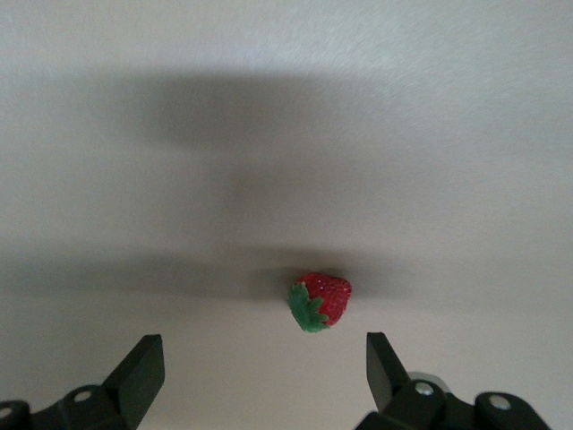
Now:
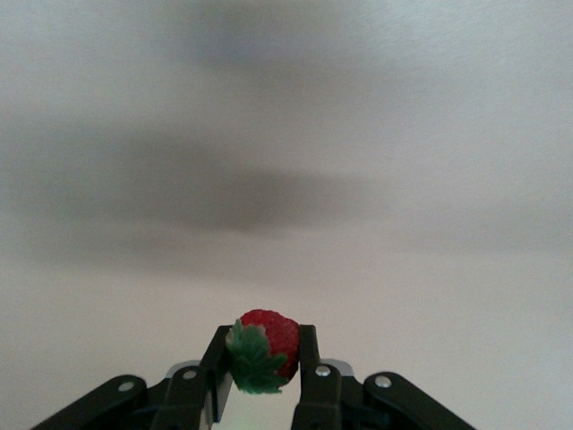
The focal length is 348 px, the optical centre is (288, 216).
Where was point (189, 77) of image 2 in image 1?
[14, 128]
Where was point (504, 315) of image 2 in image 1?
hidden
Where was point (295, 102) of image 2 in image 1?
[146, 154]
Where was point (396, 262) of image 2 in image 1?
[303, 344]
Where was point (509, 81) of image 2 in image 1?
[394, 121]
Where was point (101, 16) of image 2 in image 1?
out of view
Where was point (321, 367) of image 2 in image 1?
on the gripper
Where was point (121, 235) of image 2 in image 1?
out of view
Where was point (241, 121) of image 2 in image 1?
[85, 179]
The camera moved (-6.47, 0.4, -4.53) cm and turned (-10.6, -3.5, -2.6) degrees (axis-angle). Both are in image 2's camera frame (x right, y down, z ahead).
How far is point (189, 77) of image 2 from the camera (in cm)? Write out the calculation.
In image 1: (14, 128)
Lens distortion: small
Without the rotation = (14, 128) rotated by (10.6, 3.5, 2.6) degrees = (35, 49)
Disparity in x = 35 − 189 = -154 px
Pixels from centre = 35 − 288 = -253 px
Depth = (focal length × move right − pixels from centre × move ahead) / disparity = (348 × (-6.47) − (-253) × (-4.53)) / (-154) = (-2251.56 − 1146.09) / (-154) = -3397.65 / (-154) = 22.1 cm
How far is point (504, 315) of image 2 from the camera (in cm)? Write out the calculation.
In image 1: hidden, so can't triangulate
Depth ≈ 29.3 cm
